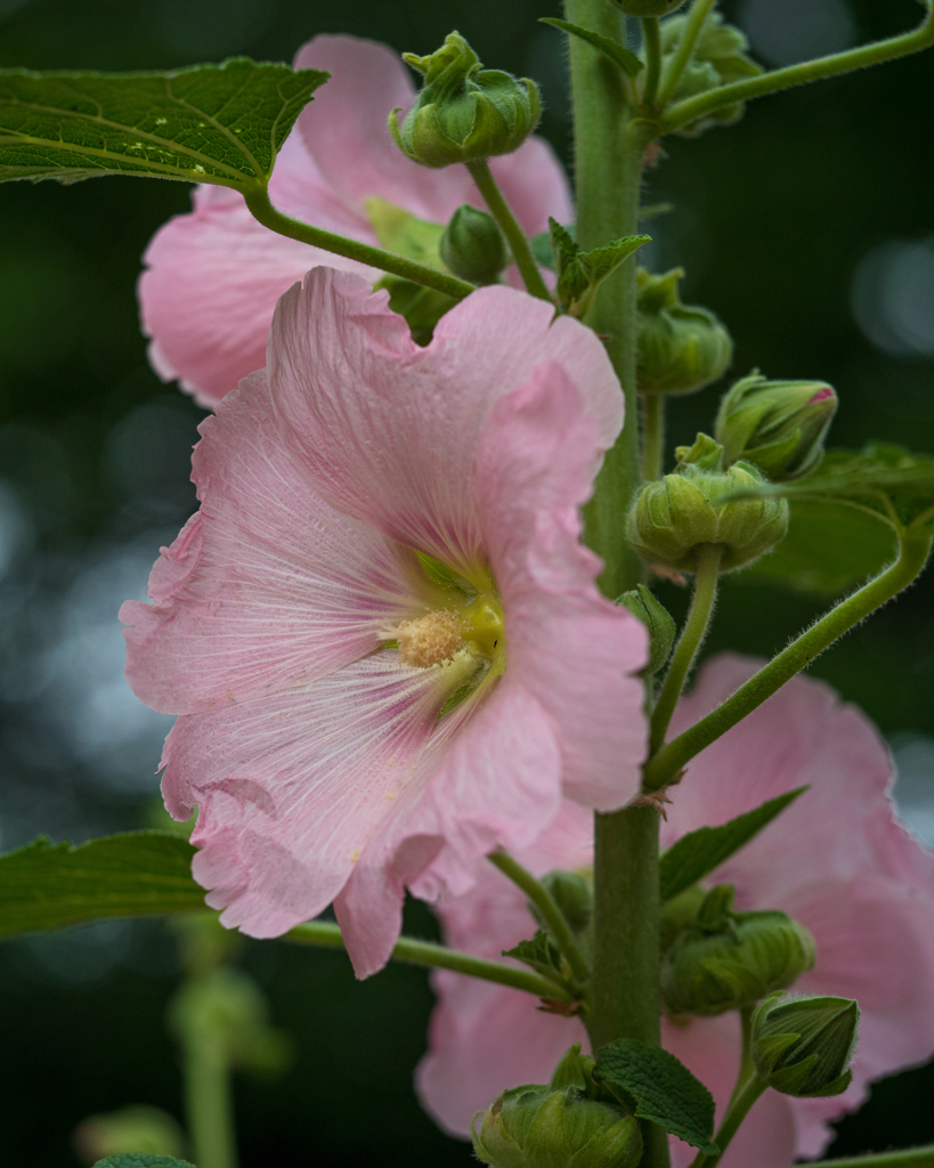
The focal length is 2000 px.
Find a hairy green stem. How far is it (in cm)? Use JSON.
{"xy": [437, 960], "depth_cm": 30.9}
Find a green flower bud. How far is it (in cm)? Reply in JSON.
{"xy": [700, 514], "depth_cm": 26.7}
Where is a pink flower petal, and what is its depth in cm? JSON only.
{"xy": [561, 589], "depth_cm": 24.1}
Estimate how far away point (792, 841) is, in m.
0.350
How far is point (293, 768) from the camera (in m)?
0.276
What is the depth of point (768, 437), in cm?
29.8
